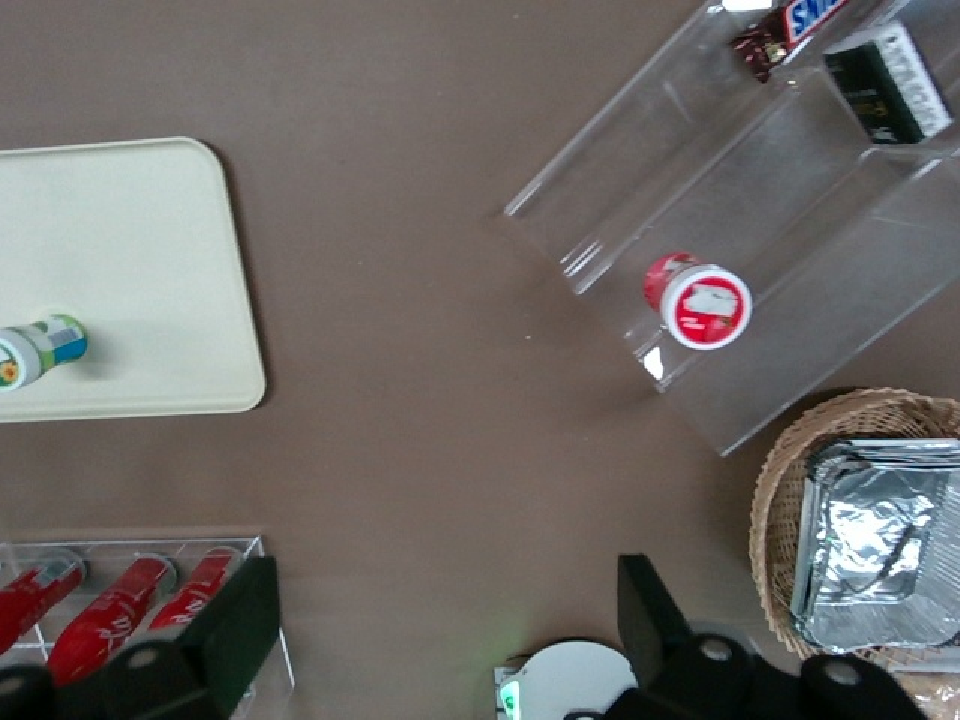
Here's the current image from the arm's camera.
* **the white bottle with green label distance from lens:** 51.3 cm
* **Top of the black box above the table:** 14.3 cm
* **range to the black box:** 35.1 cm
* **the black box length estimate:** 7.8 cm
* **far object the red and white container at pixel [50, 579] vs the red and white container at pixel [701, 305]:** The red and white container at pixel [50, 579]
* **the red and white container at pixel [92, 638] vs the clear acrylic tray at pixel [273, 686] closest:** The red and white container
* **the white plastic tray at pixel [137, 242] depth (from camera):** 54.7 cm
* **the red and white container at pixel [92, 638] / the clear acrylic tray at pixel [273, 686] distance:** 25.7 cm
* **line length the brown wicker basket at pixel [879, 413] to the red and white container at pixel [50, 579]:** 87.2 cm
